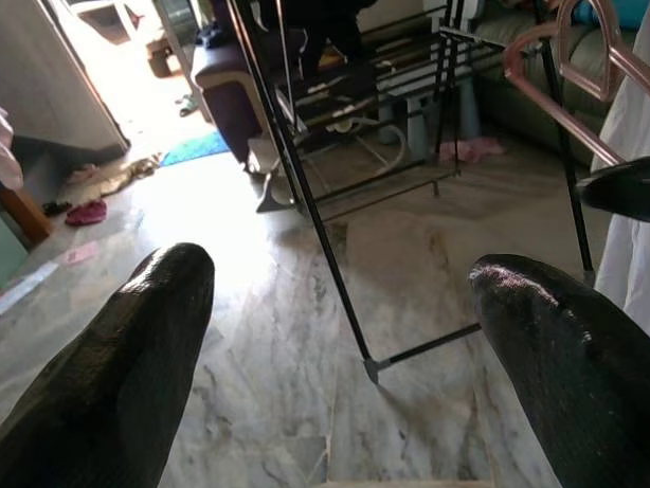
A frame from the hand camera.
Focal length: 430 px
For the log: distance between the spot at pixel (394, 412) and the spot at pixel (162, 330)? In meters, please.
0.906 meters
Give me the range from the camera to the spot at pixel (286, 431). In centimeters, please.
92.1 centimeters
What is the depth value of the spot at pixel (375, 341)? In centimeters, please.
105.1 centimeters
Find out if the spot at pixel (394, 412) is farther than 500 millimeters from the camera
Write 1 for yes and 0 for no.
1
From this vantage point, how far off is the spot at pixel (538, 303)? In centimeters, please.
7.8 centimeters
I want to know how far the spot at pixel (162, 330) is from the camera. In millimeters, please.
72 millimeters
